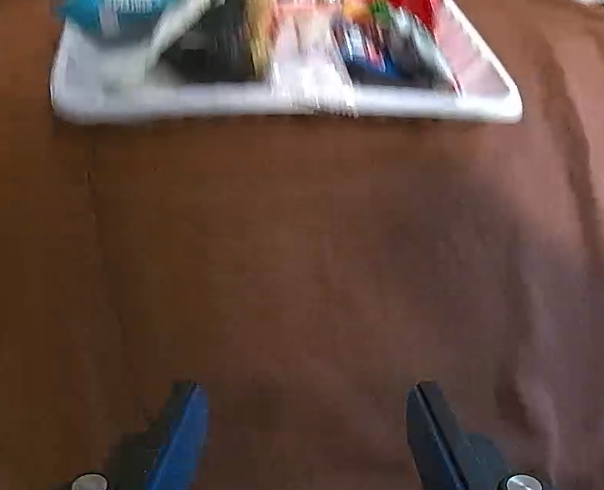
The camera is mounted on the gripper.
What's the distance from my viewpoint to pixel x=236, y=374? Maybe 0.194 meters.
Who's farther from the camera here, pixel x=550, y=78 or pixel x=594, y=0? Looks like pixel x=594, y=0.
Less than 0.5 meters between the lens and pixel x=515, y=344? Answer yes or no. yes
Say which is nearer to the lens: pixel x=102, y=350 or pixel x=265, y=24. Pixel x=102, y=350, by the look of it.
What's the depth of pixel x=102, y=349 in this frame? I'd say 0.187 meters.
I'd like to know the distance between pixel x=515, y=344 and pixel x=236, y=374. Just about 0.141 meters.
